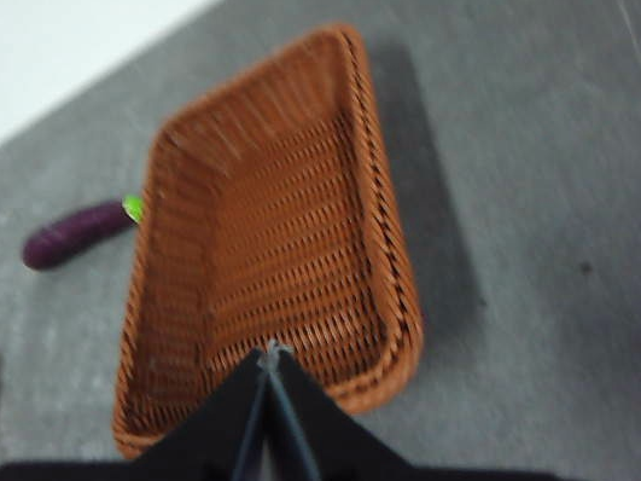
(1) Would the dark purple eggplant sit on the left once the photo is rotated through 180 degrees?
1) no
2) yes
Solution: 1) no
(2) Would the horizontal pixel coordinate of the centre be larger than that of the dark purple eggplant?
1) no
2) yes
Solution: 2) yes
